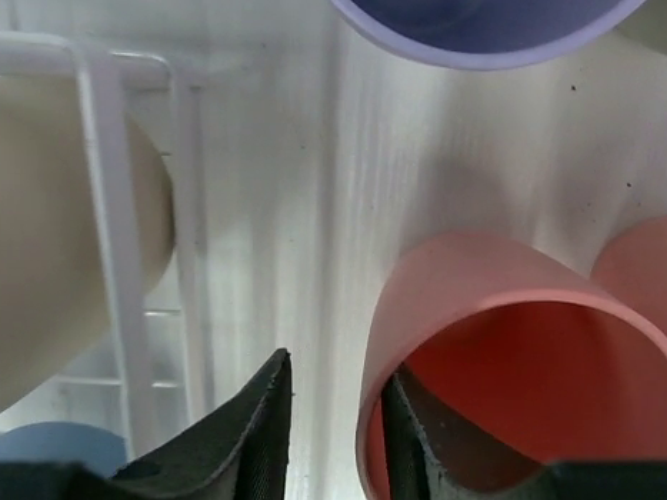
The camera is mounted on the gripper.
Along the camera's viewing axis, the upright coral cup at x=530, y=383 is 18 centimeters out.
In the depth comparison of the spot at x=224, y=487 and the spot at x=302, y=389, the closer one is the spot at x=224, y=487.
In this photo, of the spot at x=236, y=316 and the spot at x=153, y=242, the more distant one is the spot at x=236, y=316.
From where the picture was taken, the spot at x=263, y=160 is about 22 centimeters away.
